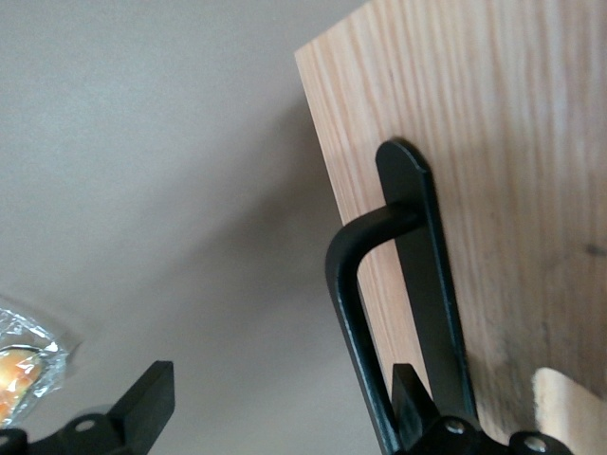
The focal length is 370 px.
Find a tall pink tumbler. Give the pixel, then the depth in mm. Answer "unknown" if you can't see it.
unknown
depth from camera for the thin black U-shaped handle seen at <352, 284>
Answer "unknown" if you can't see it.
130 mm
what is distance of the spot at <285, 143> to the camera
341 mm
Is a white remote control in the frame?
no
